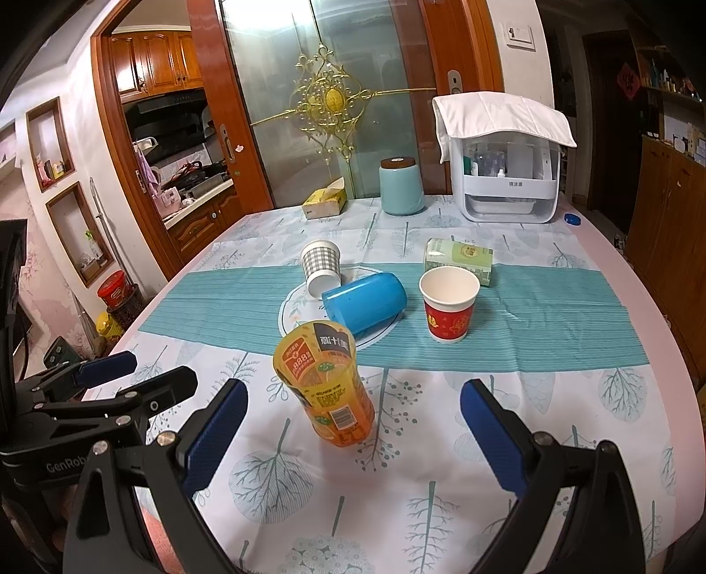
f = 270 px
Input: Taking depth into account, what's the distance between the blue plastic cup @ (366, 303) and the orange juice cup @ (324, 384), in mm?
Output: around 177 millimeters
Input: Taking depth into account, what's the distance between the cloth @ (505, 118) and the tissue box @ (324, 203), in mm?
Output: around 500 millimeters
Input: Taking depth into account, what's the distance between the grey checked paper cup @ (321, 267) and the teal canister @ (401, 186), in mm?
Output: around 325 millimeters
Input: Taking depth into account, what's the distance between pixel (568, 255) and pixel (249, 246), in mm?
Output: around 756 millimeters
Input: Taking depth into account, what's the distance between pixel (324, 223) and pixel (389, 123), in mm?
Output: around 362 millimeters
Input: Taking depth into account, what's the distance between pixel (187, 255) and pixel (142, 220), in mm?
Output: around 394 millimeters
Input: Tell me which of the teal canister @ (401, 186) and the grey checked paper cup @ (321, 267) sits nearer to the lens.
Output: the grey checked paper cup
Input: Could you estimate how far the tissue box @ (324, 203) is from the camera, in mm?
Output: around 690 millimeters
